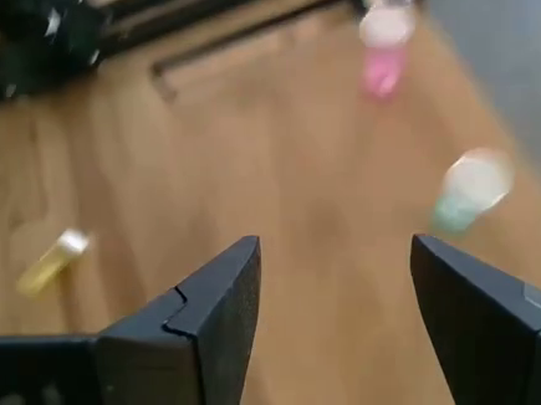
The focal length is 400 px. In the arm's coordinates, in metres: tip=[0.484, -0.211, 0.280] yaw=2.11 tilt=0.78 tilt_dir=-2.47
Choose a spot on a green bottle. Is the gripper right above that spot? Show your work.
Green bottle: at (464, 191)
Where the gripper would land: (354, 308)
Offset right in the image ≈ 0.054 m
Offset up in the image ≈ 0.043 m
Image right, in the arm's axes = (cos(yaw), sin(yaw)) = (cos(2.11), sin(2.11)) = (-0.513, 0.858)
Image up, in the arm's axes = (-sin(yaw), cos(yaw)) = (-0.858, -0.513)
Move = offset right × image right + offset up × image up = 0.054 × (-0.513, 0.858) + 0.043 × (-0.858, -0.513) = (-0.065, 0.024) m
Target = tip + move = (0.484, -0.211) + (-0.065, 0.024) = (0.419, -0.187) m
Distance to move = √((-0.065)² + 0.024²) = 0.069 m
Lined up (within 0.02 m)? 0.069 ≥ 0.02, so no
